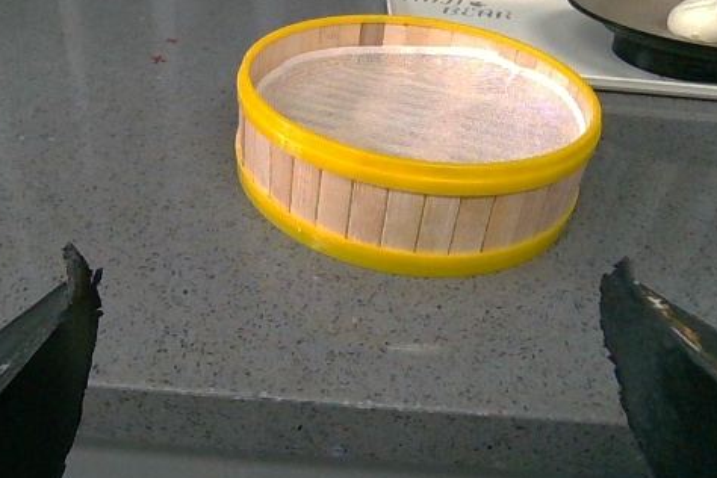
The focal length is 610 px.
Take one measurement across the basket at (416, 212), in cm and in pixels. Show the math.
Real span ≈ 18.9 cm
Edge pixels: (238, 131), (586, 160)
Apparent span = sqrt((586 - 238)^2 + (160 - 131)^2) = 349 px
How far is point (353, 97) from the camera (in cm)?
42.5
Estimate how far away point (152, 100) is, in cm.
46.8
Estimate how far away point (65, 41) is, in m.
0.564
